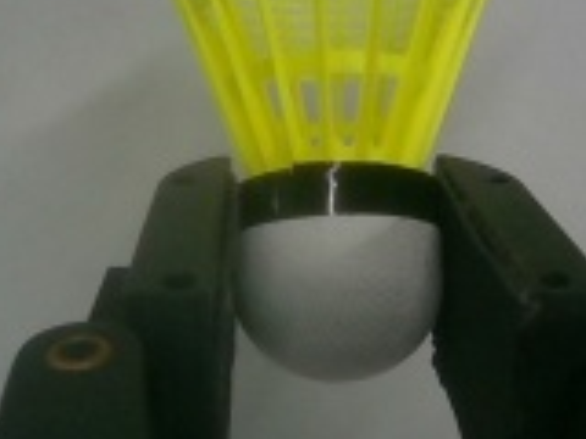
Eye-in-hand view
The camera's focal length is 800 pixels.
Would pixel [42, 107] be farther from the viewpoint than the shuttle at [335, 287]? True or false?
True
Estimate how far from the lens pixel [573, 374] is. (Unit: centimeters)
About 7.2 cm from the camera.
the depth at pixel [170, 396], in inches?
Its depth is about 3.0 in.
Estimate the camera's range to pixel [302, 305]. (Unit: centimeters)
The camera is 8.2 cm from pixel [302, 305].
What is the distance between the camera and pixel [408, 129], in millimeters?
Depth: 84 mm.
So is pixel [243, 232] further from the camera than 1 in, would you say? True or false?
True
